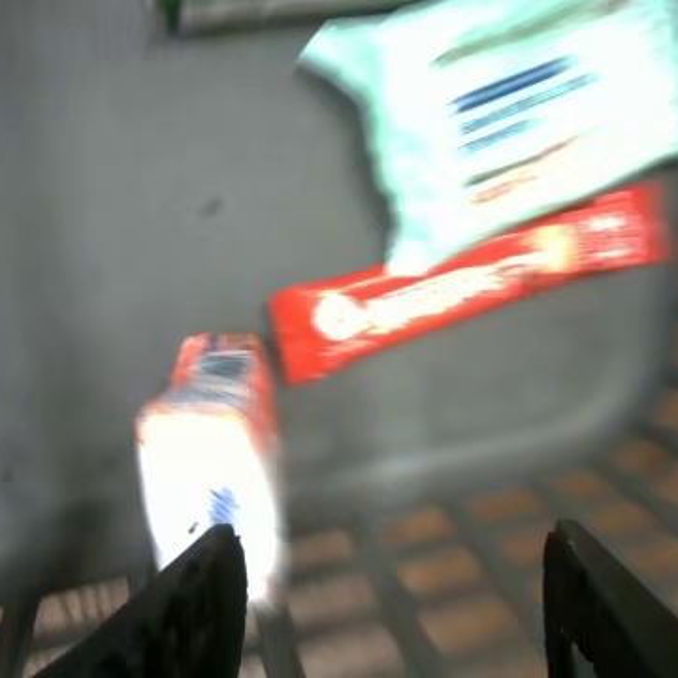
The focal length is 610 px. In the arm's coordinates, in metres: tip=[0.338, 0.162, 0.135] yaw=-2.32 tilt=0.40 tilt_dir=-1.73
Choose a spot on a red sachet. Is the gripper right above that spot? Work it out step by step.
Red sachet: at (353, 313)
Where the gripper would land: (280, 358)
Offset right in the image ~ 0.025 m
Offset up in the image ~ 0.015 m
Image right, in the arm's axes = (cos(yaw), sin(yaw)) = (cos(-2.32), sin(-2.32)) = (-0.681, -0.732)
Image up, in the arm's axes = (-sin(yaw), cos(yaw)) = (0.732, -0.681)
Move = offset right * image right + offset up * image up = 0.025 * (-0.681, -0.732) + 0.015 * (0.732, -0.681) = (-0.006, -0.029) m
New position = tip + move = (0.338, 0.162) + (-0.006, -0.029) = (0.332, 0.133) m
Length of the move = sqrt((-0.006)**2 + (-0.029)**2) = 0.030 m
Lined up (within 0.02 m)? 0.030 >= 0.02, so no
